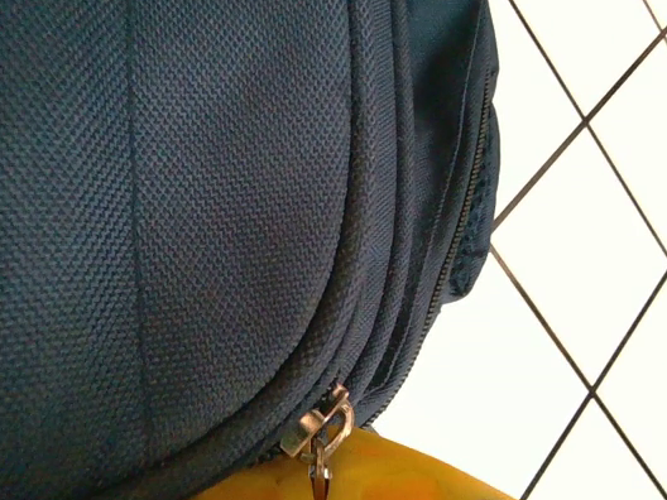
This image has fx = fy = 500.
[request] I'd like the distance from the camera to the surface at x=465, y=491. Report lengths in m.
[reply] approximately 0.067 meters
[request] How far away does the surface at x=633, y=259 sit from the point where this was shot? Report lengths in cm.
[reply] approximately 27.9 centimeters
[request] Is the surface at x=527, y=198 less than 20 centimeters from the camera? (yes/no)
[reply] no
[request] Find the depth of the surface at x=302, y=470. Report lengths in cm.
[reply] approximately 7.1 centimeters
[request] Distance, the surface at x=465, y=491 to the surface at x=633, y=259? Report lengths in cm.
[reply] approximately 25.9 centimeters
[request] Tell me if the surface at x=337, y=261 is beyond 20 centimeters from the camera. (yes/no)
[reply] no
